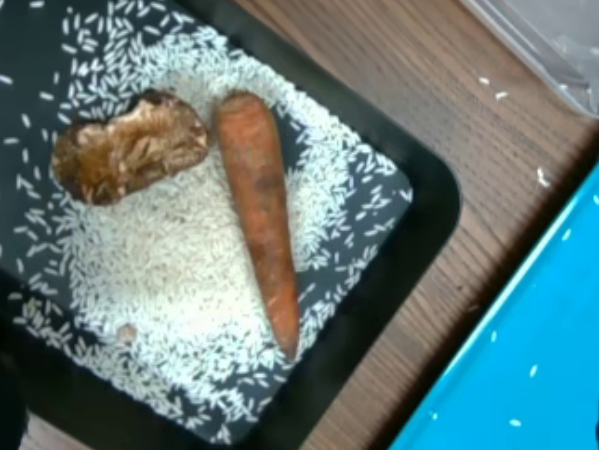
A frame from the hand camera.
The gripper's remaining advance to be level with the carrot at x=248, y=132 is 17 cm.
The lateral correction needed for the carrot at x=248, y=132 is to the left.
